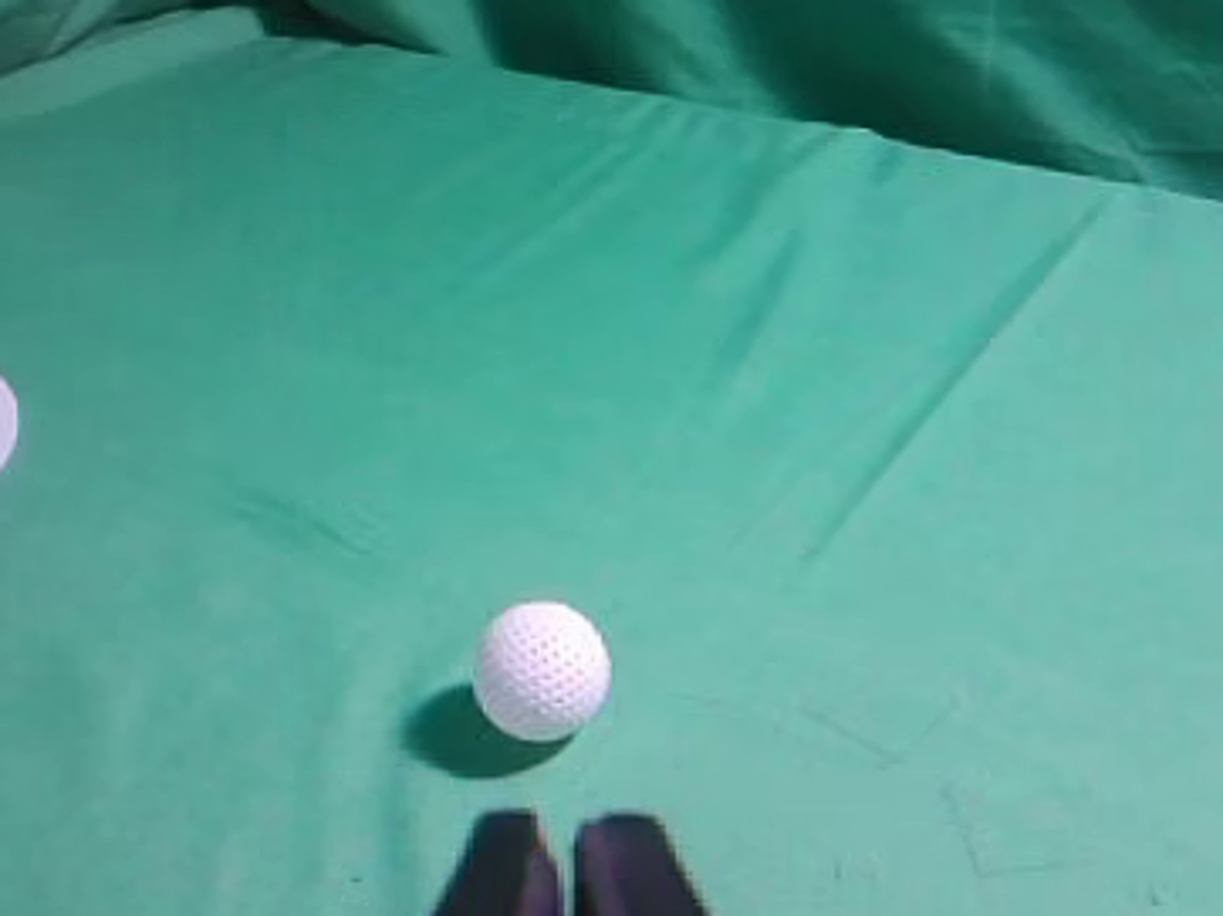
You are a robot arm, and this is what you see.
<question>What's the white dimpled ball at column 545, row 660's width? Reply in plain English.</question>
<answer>Maybe 4.0 centimeters.</answer>
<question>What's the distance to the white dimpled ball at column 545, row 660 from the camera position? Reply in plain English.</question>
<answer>Its depth is about 47.1 centimeters.</answer>
